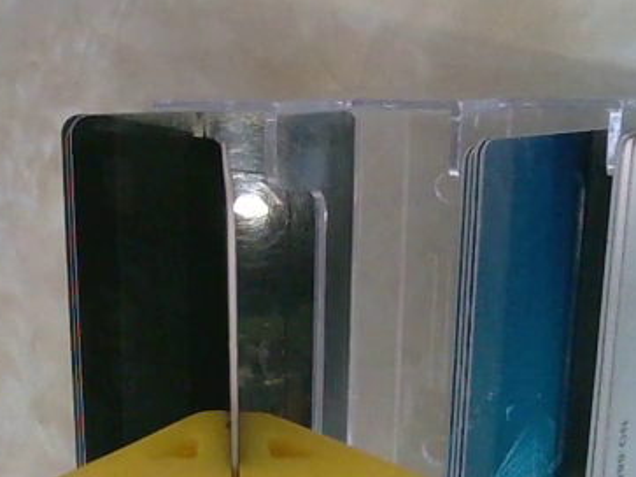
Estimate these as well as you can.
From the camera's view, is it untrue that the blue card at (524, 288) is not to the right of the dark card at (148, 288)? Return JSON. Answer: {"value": "yes"}
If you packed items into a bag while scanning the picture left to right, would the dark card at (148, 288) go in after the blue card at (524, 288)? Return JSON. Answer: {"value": "no"}
